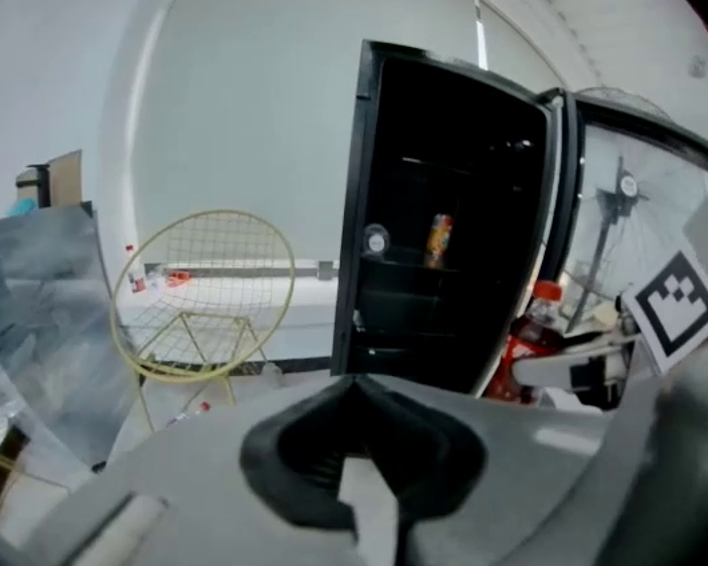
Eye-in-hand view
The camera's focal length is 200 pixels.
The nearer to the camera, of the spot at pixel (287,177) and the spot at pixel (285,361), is the spot at pixel (287,177).
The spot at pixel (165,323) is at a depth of 62.6cm.
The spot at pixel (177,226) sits 67.9cm from the camera.
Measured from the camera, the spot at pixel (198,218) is 70.1cm away.
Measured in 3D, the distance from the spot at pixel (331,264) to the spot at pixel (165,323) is 78.3cm.
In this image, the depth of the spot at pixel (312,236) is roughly 89.4cm.
